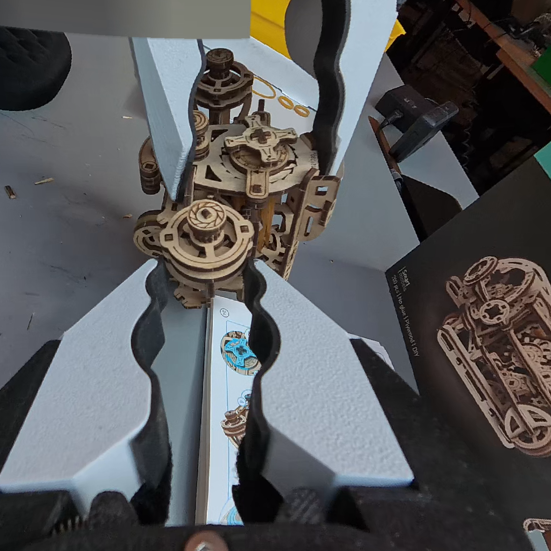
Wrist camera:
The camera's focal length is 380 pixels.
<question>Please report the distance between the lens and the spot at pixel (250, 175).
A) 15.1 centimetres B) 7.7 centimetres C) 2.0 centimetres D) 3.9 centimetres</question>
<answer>A)</answer>
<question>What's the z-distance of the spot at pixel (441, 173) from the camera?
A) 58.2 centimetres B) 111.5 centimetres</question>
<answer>A)</answer>
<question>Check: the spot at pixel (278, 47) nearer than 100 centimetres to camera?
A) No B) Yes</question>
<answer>B)</answer>
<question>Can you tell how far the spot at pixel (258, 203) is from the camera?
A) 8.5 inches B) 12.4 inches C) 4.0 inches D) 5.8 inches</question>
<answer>D)</answer>
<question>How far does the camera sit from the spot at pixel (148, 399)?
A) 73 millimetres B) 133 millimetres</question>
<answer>A)</answer>
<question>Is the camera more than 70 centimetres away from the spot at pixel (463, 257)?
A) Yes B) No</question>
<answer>B)</answer>
